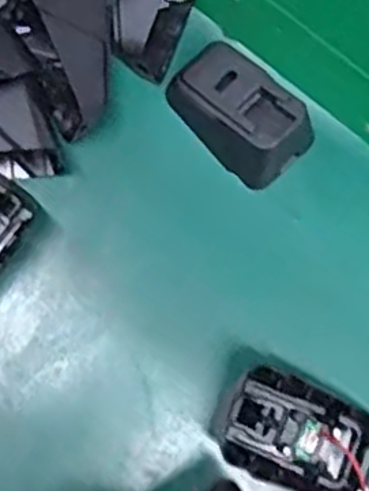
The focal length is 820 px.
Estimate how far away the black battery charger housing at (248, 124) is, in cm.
37.7
